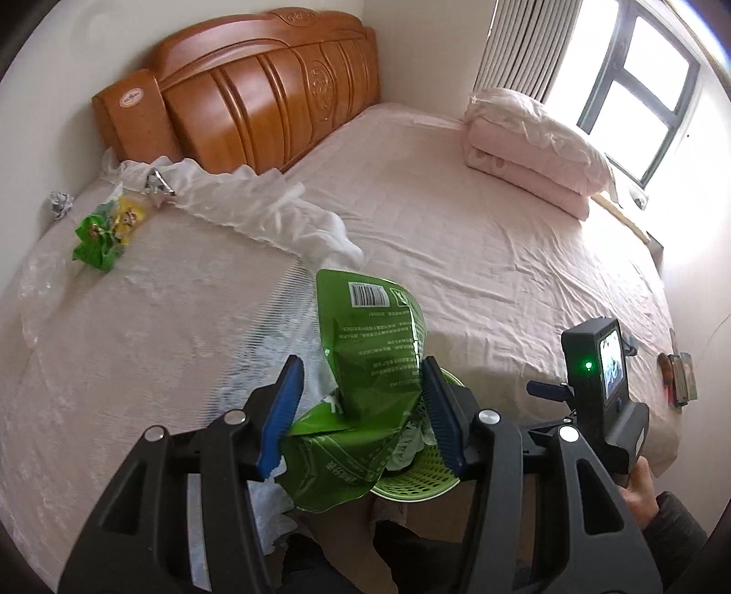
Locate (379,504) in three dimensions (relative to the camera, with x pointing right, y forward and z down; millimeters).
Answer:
(65, 764, 699)

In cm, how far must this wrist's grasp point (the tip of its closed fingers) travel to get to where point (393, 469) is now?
61.6

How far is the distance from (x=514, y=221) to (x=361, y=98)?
956mm

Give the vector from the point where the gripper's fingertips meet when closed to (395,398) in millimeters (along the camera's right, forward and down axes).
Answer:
(14, -27, 4)

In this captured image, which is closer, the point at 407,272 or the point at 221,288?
the point at 221,288

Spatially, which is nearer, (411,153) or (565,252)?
(565,252)

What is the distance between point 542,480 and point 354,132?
4.210 ft

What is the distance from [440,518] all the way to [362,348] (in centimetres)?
104.7

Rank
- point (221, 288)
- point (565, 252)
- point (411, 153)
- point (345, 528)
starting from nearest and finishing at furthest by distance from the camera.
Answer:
point (221, 288) → point (345, 528) → point (565, 252) → point (411, 153)

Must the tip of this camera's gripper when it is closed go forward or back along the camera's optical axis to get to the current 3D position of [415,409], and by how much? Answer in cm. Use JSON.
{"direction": "back", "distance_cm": 2.8}

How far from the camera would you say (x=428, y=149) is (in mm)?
1066

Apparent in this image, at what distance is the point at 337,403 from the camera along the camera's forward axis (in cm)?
10.8

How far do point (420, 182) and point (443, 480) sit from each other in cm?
88.4

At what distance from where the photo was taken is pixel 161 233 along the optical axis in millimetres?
283

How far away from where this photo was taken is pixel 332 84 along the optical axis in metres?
0.884

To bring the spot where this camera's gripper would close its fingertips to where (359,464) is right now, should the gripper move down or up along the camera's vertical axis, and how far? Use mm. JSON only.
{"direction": "down", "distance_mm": 24}

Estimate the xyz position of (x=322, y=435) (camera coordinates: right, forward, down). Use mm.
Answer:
(-13, 87, 47)

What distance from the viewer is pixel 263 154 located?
2.374 feet

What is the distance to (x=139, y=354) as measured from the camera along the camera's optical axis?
200mm

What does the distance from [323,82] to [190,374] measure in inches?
42.92

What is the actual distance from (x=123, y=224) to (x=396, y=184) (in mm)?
808

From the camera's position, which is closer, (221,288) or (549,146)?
(221,288)

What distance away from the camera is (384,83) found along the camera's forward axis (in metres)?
1.324

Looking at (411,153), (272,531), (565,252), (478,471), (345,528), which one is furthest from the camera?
(411,153)

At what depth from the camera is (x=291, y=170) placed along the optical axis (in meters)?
0.879

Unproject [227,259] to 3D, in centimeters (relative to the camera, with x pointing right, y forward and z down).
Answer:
(-13.7, 26.7, -4.0)

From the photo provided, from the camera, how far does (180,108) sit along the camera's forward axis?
0.420m
